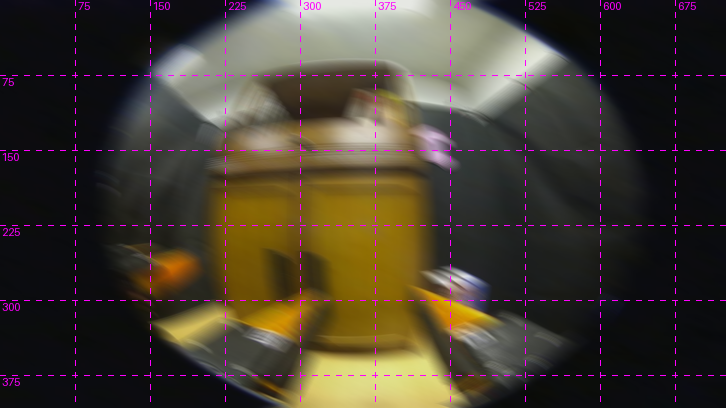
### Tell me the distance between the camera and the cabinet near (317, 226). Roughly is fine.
15 inches

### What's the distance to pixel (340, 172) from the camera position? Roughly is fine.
16 inches

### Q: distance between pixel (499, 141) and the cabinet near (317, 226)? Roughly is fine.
49 inches

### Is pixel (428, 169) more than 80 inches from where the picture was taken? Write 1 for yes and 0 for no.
0

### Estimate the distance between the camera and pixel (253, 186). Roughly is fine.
15 inches

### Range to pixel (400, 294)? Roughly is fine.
14 inches

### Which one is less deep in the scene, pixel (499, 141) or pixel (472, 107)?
pixel (499, 141)

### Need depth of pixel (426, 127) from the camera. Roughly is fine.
38 inches

